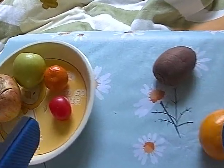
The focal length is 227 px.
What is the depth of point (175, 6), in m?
0.56
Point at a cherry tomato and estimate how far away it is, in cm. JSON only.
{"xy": [59, 107], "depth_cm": 29.0}
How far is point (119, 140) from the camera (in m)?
0.28
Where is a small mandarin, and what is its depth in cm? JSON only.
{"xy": [56, 78], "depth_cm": 31.1}
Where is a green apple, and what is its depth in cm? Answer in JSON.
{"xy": [28, 69], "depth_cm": 31.4}
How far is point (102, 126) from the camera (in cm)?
29.8
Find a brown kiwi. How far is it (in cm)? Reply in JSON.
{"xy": [174, 66], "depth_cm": 29.5}
